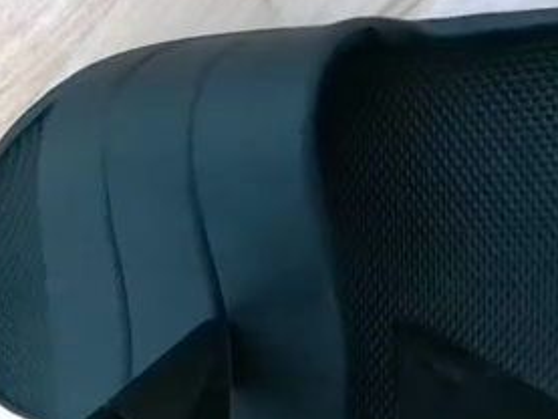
<question>What's the distance between the spot at pixel <5, 301> and the spot at pixel <45, 355> (meters)?</question>
<answer>0.016 m</answer>
<question>Distance of the spot at pixel <160, 202> from the lens?
A. 0.155 m
B. 0.076 m
C. 0.109 m</question>
<answer>C</answer>
<question>In three-dimensional space, how far apart are the spot at pixel <438, 79> and the spot at pixel <186, 289>?
A. 0.021 m
B. 0.033 m
C. 0.086 m
D. 0.053 m</question>
<answer>D</answer>
<question>How far away does the spot at pixel <186, 289> sit from the point where this was shot?
A. 0.050 m
B. 0.023 m
C. 0.109 m
D. 0.239 m</question>
<answer>C</answer>
<question>is the spot at pixel <438, 79> closer than 0.043 m to the camera
A. No
B. Yes</question>
<answer>A</answer>
<question>How far off is the spot at pixel <133, 276> from whoever took this picture?
A. 0.115 m
B. 0.060 m</question>
<answer>A</answer>
<question>which of the spot at pixel <5, 301> and the spot at pixel <206, 91> does the camera see from farther away
A. the spot at pixel <5, 301>
B. the spot at pixel <206, 91></question>
<answer>A</answer>
